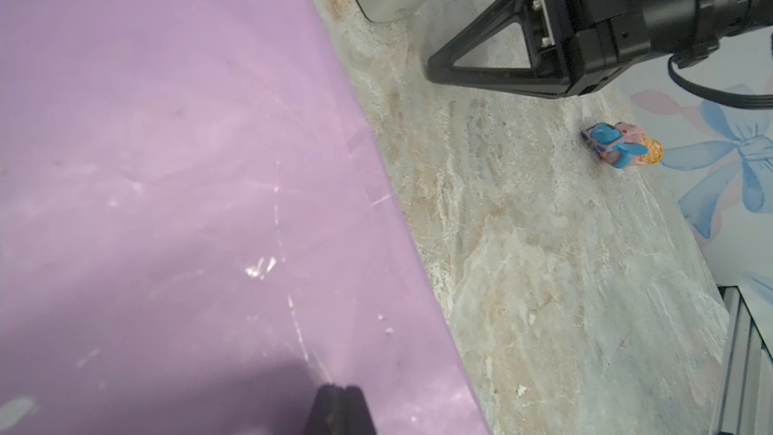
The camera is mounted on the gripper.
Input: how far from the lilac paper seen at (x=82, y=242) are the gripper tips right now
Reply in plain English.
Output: The gap between the jaw tips and the lilac paper is about 62 mm.
